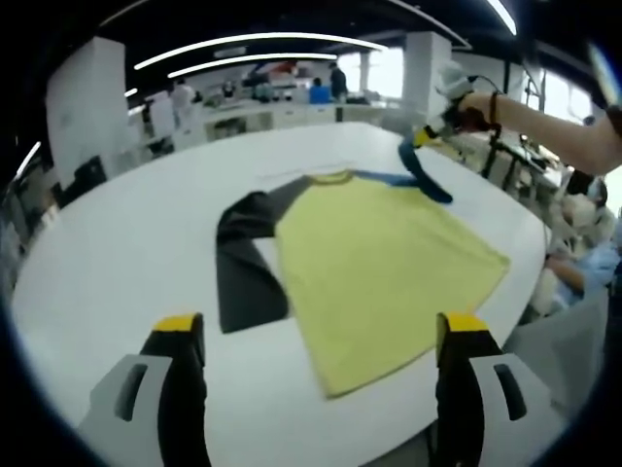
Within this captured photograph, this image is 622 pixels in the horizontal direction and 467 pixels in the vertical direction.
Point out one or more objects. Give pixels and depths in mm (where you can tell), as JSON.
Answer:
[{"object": "dark grey sleeve", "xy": [243, 276], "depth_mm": 259}, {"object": "white table", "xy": [118, 243]}, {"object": "blue sleeve", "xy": [420, 177]}]

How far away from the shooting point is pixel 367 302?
234mm

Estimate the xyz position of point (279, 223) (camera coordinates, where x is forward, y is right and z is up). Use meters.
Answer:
(0.346, -0.066, 0.009)

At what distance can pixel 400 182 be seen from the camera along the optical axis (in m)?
0.47

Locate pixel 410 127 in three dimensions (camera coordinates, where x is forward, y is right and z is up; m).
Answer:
(2.447, 1.290, 1.408)

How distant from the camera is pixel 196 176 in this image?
0.54 metres

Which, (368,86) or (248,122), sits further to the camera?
(368,86)

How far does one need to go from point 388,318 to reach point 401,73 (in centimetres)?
537.0

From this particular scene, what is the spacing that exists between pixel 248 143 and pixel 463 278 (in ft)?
2.82

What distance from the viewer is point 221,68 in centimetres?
400.6

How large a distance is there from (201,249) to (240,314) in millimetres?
151

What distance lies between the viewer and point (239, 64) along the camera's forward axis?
4.14m

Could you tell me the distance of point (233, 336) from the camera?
19.8 cm

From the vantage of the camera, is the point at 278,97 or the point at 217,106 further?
the point at 278,97

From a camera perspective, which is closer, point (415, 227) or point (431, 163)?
point (415, 227)

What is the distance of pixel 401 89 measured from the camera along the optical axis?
12.404ft

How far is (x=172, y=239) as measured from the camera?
0.32 meters

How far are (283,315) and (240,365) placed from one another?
0.08 metres
